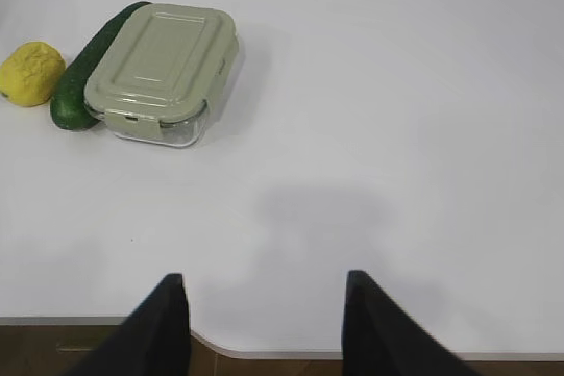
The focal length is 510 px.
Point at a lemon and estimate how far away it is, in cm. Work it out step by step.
Position in the image: (29, 73)
Edge pixels: (8, 98), (56, 50)
Size in pixels = sqrt((56 - 8)^2 + (98 - 50)^2) = 68 px
Physical size ≈ 6.4 cm
Distance from the camera = focal length * physical size / size in pixels = 510 * 6.4 / 68 = 48.0 cm
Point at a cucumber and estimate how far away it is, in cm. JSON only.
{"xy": [69, 111], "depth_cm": 44.2}
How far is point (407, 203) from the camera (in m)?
0.408
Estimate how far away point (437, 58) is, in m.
0.502
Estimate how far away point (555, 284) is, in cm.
36.5
